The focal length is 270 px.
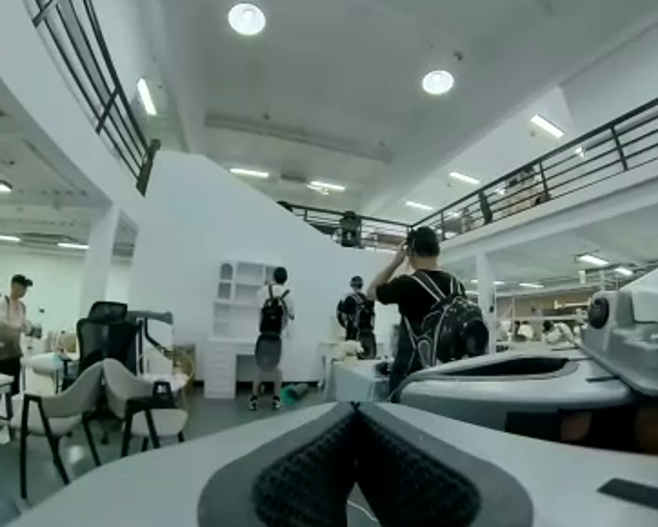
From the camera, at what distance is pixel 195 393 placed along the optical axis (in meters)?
3.52

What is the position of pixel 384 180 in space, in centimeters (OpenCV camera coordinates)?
(193.1, -294.1, 939.7)

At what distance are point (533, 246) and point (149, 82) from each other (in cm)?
847.3

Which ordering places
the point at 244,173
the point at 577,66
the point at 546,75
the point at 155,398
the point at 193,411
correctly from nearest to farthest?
the point at 155,398 → the point at 193,411 → the point at 577,66 → the point at 546,75 → the point at 244,173

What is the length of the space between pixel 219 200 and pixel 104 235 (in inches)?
73.69

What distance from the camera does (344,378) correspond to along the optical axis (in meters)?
2.09

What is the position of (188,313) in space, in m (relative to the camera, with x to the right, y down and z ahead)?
(-2.161, 0.755, 3.984)

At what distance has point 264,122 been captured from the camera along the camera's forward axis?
6.98m

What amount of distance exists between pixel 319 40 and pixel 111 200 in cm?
462.1

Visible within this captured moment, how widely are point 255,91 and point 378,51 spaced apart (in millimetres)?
3000

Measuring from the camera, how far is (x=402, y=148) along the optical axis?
7.74m

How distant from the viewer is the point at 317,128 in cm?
716.2

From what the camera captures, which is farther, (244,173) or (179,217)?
(244,173)

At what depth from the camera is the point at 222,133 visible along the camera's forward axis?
739.8 centimetres

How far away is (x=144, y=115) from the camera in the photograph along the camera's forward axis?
559.4 centimetres

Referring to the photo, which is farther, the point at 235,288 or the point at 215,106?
the point at 215,106

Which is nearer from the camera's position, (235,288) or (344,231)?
(235,288)

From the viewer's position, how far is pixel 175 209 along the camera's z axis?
4.25 meters

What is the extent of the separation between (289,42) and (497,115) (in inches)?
188.38

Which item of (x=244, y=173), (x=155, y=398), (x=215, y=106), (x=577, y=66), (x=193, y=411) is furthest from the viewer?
(x=244, y=173)

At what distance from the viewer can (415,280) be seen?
1628 millimetres

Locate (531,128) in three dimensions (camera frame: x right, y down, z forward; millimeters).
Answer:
(5128, -3537, 5616)

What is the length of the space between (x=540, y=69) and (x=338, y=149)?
5.56m
